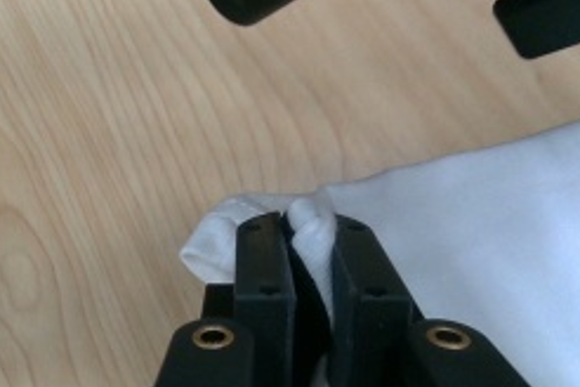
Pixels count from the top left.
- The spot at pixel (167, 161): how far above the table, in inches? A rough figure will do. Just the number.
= 0
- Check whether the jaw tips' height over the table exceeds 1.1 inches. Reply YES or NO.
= YES
